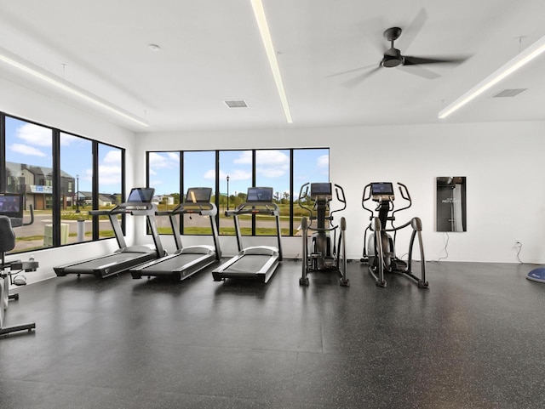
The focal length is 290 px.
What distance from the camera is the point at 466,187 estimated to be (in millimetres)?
6734

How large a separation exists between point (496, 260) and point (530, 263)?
27.4 inches

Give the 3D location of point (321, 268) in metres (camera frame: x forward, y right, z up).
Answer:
(5.63, 0.97, -1.26)

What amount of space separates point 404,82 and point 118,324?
16.9ft

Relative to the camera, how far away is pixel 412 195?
693cm

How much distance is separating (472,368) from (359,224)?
15.8 feet

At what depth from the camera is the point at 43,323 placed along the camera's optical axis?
321cm

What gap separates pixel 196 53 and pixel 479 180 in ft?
22.1

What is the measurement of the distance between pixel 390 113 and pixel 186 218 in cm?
599

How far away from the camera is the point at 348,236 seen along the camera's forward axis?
23.2ft

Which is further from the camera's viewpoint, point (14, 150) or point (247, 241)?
point (247, 241)

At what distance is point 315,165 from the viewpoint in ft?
24.3

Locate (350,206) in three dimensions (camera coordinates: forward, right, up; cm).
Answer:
(710, 194, -4)

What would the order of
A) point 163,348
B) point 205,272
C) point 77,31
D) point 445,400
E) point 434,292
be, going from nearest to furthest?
point 445,400
point 163,348
point 77,31
point 434,292
point 205,272

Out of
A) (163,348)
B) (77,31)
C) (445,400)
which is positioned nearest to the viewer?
(445,400)

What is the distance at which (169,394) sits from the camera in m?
2.00

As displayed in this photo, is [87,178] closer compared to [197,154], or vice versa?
[87,178]

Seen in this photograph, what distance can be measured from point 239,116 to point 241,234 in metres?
3.07

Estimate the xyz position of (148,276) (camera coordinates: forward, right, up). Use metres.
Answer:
(5.17, -2.24, -1.31)

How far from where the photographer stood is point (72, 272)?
5.07 m

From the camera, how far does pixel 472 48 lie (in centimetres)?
348

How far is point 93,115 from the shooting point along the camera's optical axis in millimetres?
6316

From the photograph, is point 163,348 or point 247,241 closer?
point 163,348
